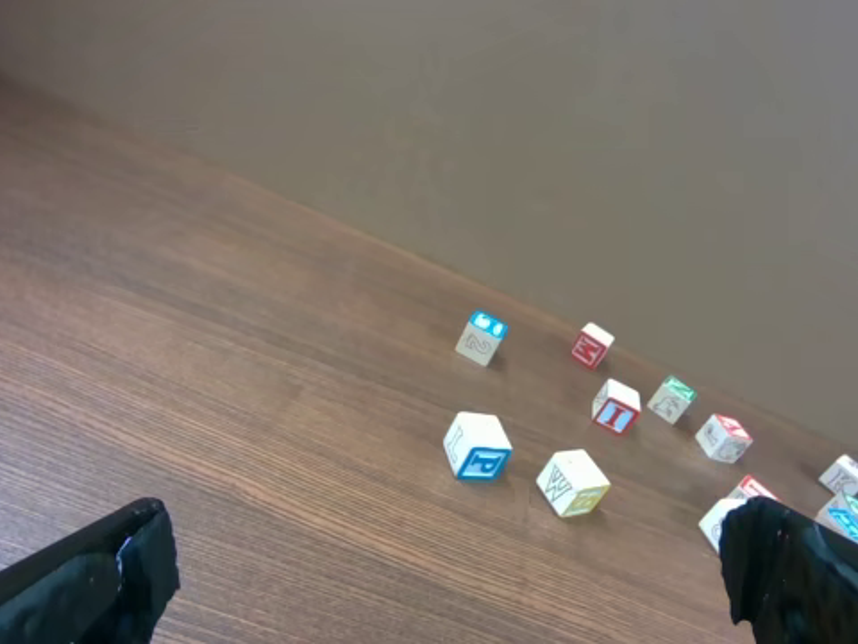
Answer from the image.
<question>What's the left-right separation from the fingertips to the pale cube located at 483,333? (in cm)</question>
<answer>right: 1.9 centimetres</answer>
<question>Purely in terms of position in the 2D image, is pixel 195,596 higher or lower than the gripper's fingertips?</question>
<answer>lower</answer>
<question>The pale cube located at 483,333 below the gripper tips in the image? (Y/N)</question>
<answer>N</answer>
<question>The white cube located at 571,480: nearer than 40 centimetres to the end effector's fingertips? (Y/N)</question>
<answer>Y</answer>
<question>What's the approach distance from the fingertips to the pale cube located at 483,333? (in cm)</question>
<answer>35.7 centimetres</answer>
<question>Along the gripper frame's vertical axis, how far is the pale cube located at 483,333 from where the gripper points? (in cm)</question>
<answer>down: 14.7 centimetres</answer>
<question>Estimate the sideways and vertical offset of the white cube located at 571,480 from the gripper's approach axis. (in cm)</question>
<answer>right: 7.0 centimetres, down: 17.8 centimetres</answer>
